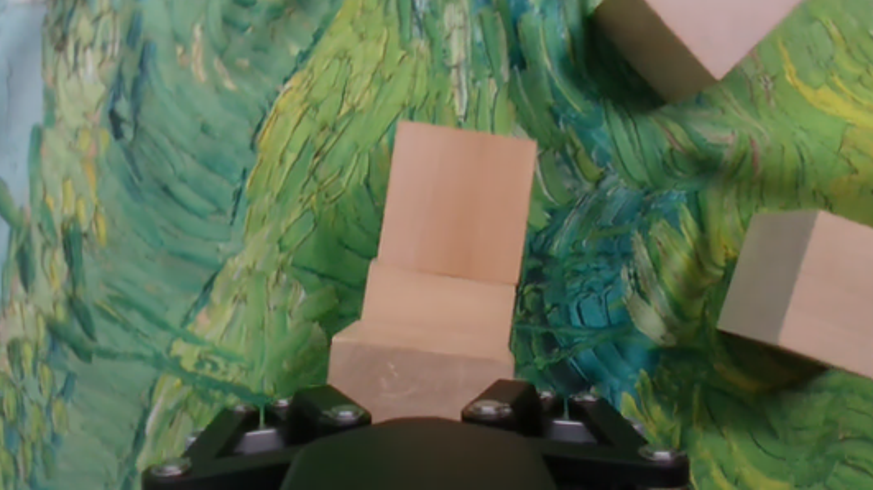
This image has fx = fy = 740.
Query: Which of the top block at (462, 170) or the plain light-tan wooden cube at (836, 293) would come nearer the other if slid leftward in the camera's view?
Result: the plain light-tan wooden cube
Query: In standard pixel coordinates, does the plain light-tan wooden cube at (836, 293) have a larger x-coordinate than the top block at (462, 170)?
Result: yes
